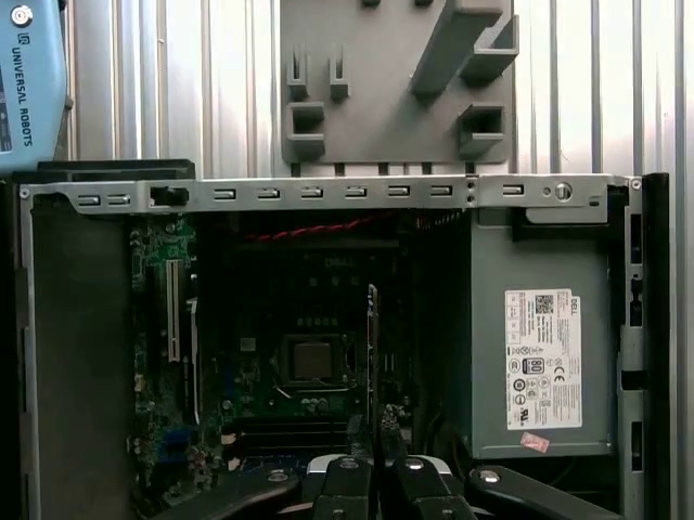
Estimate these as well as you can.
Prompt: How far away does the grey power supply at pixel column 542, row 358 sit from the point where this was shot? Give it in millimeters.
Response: 237

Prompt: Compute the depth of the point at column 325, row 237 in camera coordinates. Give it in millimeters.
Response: 230

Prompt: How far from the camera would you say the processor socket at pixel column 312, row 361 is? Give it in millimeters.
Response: 371

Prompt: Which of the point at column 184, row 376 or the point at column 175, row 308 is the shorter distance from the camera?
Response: point at column 184, row 376

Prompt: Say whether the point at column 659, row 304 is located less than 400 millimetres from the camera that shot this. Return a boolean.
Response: true

